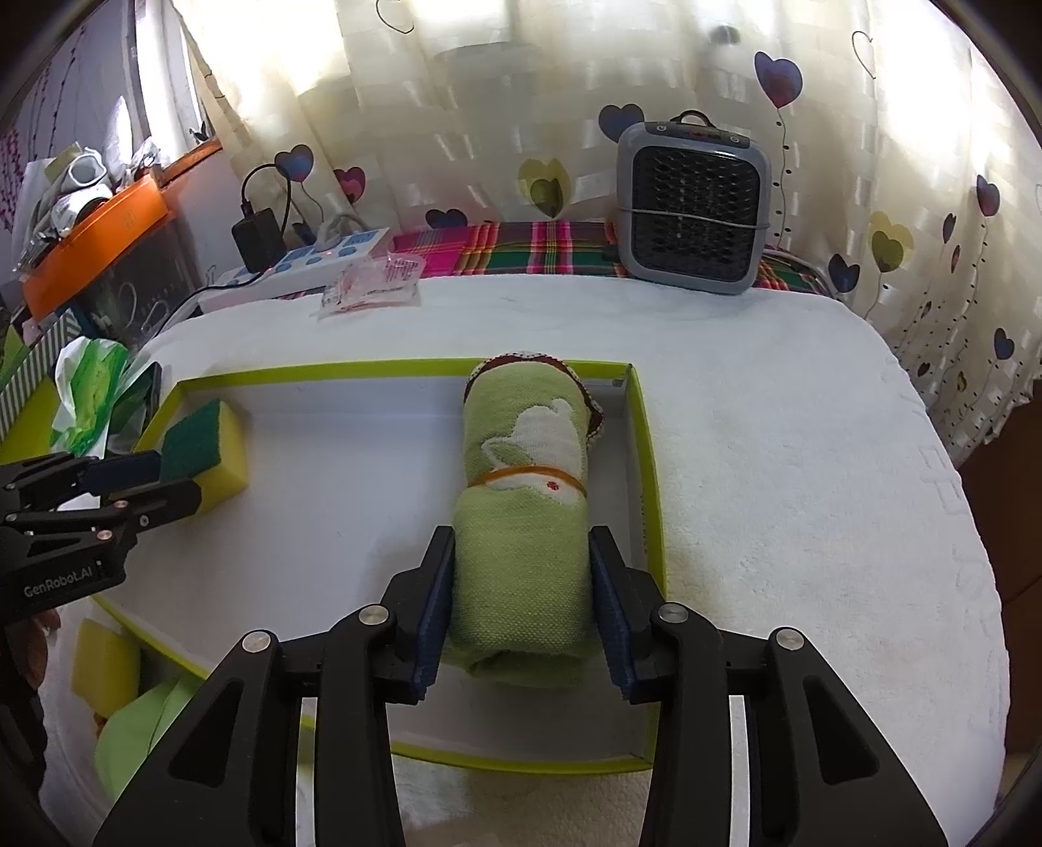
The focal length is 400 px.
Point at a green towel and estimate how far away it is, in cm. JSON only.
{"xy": [522, 607], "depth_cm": 9.0}
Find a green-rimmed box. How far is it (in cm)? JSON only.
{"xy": [356, 448], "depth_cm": 18.4}
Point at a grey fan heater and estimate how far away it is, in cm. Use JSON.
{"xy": [692, 186], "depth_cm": 22.2}
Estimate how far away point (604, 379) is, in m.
0.166
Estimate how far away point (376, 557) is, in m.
0.148
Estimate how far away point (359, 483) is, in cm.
17.1
